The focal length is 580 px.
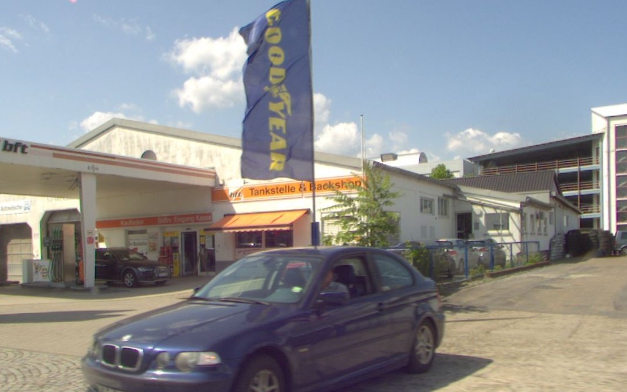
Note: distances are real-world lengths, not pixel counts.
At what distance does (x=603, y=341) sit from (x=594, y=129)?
71.9m

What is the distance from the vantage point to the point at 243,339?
415cm

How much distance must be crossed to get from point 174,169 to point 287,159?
15443 mm

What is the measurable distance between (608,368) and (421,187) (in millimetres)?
23010

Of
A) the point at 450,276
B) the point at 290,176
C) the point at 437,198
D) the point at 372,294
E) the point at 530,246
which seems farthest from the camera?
the point at 437,198

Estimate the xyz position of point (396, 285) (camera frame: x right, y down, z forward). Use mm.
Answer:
(891, 925, 6280)

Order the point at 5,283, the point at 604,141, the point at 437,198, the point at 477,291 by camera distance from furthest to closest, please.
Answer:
the point at 604,141, the point at 437,198, the point at 5,283, the point at 477,291

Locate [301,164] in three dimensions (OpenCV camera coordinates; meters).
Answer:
(-0.24, -0.54, 10.91)

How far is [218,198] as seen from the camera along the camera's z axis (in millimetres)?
27571

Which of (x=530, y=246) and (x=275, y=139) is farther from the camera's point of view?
(x=530, y=246)

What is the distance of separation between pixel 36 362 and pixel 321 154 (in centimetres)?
1866

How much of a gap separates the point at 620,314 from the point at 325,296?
9.25 metres

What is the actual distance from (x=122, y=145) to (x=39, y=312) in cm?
1874

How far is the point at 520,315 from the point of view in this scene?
12.0 meters

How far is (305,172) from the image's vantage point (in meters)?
10.9

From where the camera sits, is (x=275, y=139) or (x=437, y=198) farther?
(x=437, y=198)

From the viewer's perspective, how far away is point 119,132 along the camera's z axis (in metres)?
31.2

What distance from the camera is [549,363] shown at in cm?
705

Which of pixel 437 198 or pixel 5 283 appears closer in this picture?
pixel 5 283

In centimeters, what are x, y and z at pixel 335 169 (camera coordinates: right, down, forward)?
(89, -104, 2471)

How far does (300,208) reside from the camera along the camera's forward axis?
25.5m

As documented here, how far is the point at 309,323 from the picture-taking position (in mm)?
4756

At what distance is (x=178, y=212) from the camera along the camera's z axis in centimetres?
2872
